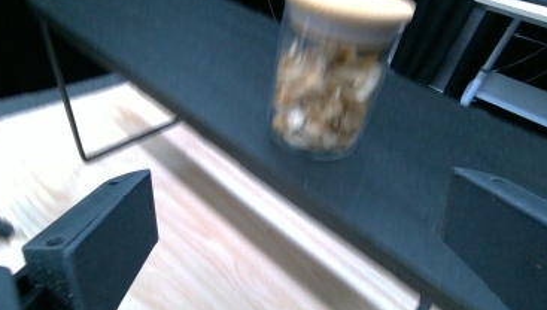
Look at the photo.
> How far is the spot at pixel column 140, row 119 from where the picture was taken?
Estimated at 495 millimetres.
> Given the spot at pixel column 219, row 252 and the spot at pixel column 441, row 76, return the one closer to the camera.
That's the spot at pixel column 219, row 252.
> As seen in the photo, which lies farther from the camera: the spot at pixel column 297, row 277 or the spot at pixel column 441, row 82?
The farther one is the spot at pixel column 441, row 82.
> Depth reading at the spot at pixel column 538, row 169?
265 millimetres, roughly.
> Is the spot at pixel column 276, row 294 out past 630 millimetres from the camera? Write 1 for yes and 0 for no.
0
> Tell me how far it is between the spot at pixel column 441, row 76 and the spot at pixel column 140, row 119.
Roughly 1677 millimetres.
